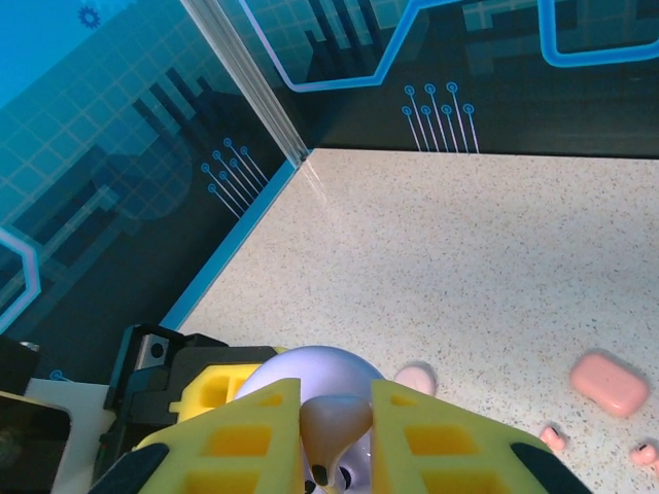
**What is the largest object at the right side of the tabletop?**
It is a smooth pink case with rounded corners, like an earbud case.

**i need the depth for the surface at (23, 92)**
56.7 centimetres

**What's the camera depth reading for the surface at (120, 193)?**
69.2 centimetres

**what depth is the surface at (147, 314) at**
76.8 centimetres

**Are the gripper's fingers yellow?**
Yes, the gripper's fingers are yellow.

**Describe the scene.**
A gripper with yellow fingers is over a pale speckled surface, with a rounded lavender object at its fingers. A pink rounded case and small pink pieces that look like earbuds lie to the right. Dark and blue panels with circuit-like graphics stand behind and to the left.

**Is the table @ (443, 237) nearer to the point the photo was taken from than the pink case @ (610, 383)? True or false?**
false

